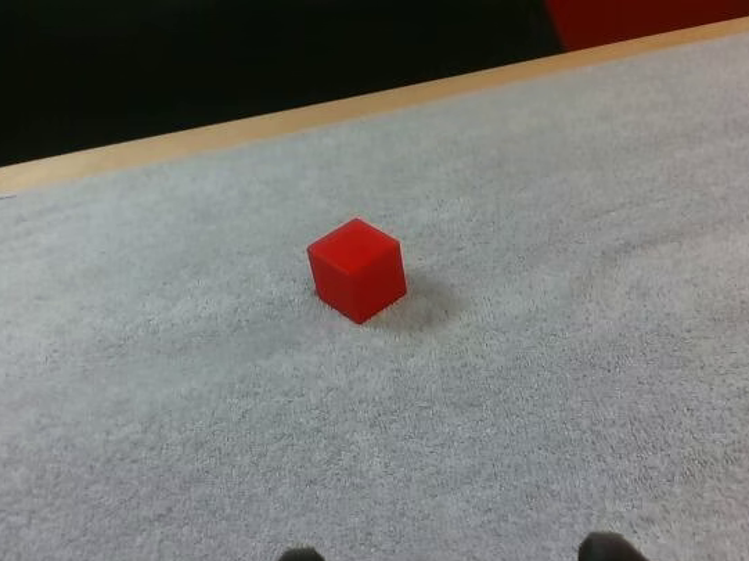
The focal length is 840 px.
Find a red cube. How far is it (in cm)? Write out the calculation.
Pixel: (357, 259)
Opposite edges: (333, 231), (384, 307)
Span in pixels = √((384 - 333)² + (307 - 231)²) = 92 px
True span ≈ 5.2 cm
Depth = focal length × true span / span in pixels = 840 × 5.2 / 92 = 47.5 cm
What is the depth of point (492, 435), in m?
0.412
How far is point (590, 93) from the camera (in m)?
0.643
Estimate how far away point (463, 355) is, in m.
0.456
